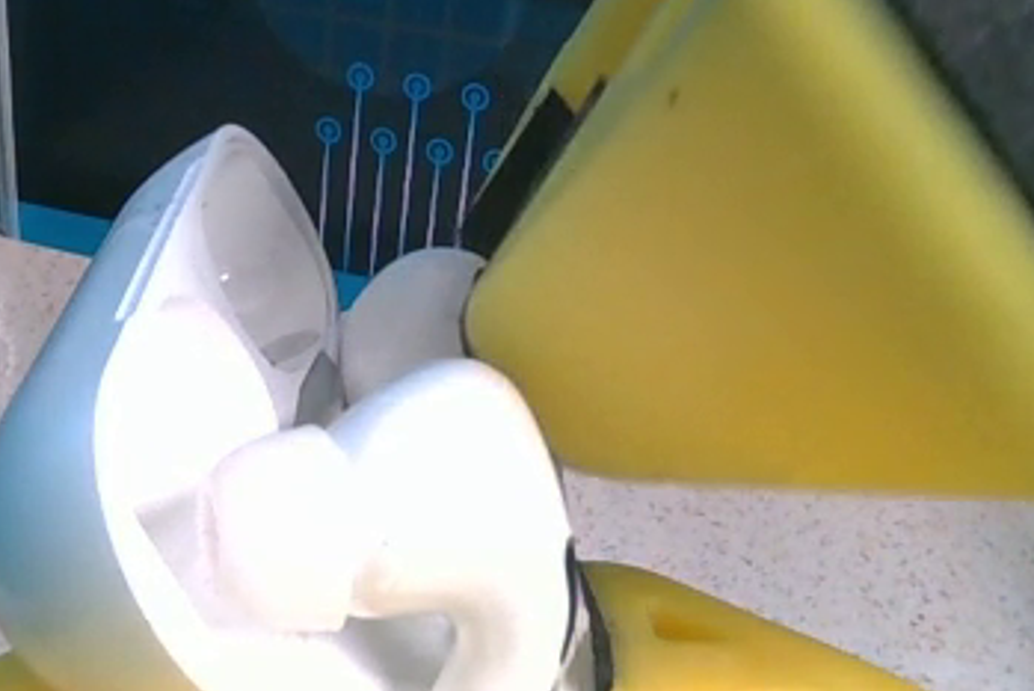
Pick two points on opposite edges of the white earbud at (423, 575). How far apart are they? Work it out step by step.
Actual size ~ 1.8 cm
Edge pixels: (297, 631), (563, 514)
Size in pixels = sqrt((563 - 297)**2 + (631 - 514)**2) = 291 px
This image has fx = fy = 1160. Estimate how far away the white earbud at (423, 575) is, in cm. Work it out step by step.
Distance from the camera = focal length * actual size / size in pixels = 1160 * 1.8 / 291 = 7.2 cm
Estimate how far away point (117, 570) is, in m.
0.064
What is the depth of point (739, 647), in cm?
7.9
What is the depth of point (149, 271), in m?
0.080
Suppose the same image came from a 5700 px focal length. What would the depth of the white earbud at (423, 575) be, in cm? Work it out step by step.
Distance from the camera = focal length * actual size / size in pixels = 5700 * 1.8 / 291 = 35.3 cm
